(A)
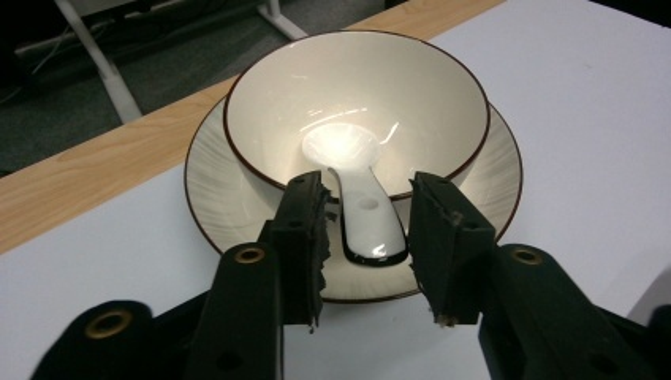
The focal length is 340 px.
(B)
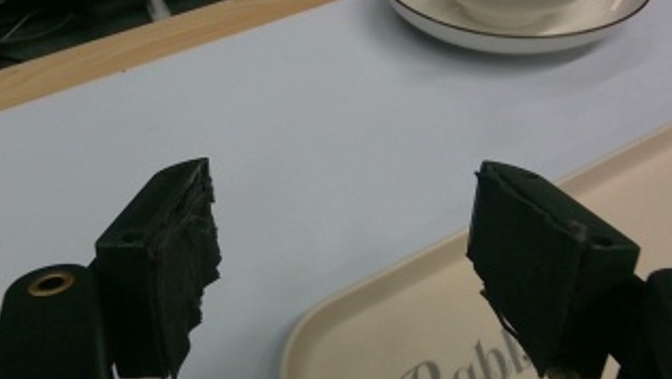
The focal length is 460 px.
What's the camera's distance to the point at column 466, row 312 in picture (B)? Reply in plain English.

Around 196 millimeters.

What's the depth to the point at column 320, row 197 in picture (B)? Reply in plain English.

The depth is 243 millimeters.

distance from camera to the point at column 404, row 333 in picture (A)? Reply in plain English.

It's about 159 millimeters away.

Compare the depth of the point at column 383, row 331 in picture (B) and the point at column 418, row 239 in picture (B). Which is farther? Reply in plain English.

The point at column 418, row 239 in picture (B) is more distant.

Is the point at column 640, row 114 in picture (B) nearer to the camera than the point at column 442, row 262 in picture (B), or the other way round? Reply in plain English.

I'd say the point at column 442, row 262 in picture (B).

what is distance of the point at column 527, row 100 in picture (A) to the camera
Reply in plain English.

Somewhere near 256 millimeters.

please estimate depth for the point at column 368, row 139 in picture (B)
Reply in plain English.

Roughly 270 millimeters from the viewpoint.

